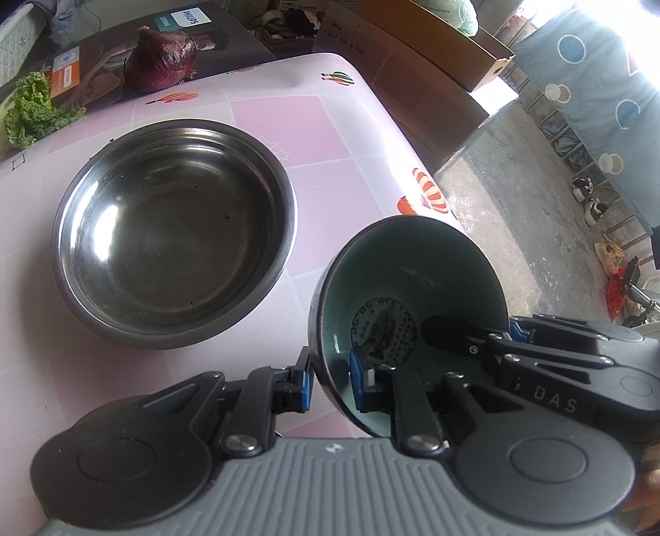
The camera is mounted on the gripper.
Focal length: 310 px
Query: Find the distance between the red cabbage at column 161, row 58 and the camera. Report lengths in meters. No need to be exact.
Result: 0.25 m
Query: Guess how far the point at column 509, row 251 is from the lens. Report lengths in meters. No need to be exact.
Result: 1.04 m
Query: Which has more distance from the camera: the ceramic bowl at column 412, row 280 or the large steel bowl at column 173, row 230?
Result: The large steel bowl
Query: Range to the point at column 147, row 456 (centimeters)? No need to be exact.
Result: 5 cm
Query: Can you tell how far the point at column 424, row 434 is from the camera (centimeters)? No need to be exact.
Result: 6 cm
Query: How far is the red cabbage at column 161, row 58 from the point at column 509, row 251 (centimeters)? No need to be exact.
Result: 119 cm
